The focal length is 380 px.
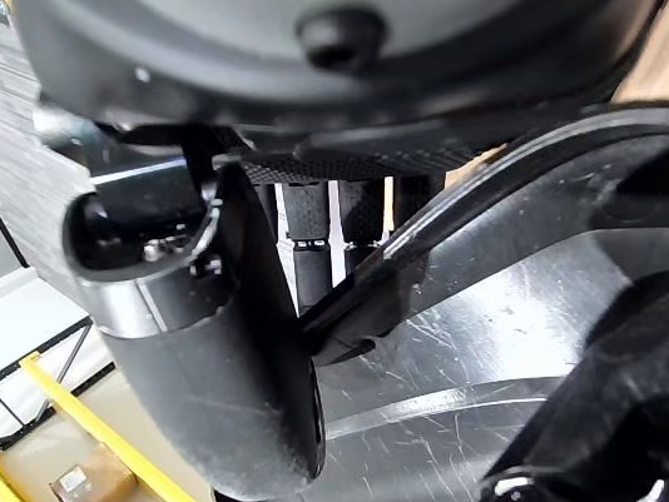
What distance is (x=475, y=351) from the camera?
9.5 centimetres

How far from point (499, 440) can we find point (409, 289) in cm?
5.3

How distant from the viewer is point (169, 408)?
0.06 meters

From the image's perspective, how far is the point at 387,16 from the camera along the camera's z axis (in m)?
0.04

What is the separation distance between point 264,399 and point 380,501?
0.10 m

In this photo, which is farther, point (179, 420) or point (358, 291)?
point (358, 291)

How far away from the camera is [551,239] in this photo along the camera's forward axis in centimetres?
8.3

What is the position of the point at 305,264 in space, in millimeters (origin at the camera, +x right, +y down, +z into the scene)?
(-11, 5, 142)

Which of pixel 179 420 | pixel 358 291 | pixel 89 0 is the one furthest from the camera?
pixel 358 291

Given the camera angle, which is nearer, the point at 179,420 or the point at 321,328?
the point at 179,420

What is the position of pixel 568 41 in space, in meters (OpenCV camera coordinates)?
(0.029, -0.026, 0.050)

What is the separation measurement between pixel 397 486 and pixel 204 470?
0.279 feet

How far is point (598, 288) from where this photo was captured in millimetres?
84

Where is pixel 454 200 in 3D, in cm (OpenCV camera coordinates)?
(2.4, -1.0, 7.8)

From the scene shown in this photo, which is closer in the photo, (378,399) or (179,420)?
(179,420)

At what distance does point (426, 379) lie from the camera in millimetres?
103

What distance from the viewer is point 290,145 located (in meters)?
0.06

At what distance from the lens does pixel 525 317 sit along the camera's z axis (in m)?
0.09

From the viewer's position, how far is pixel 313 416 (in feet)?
0.25

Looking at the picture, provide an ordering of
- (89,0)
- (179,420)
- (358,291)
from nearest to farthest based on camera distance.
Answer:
(89,0)
(179,420)
(358,291)

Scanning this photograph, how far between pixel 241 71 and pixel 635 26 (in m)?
0.05

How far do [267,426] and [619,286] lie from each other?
0.08 metres

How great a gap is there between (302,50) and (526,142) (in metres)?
0.05
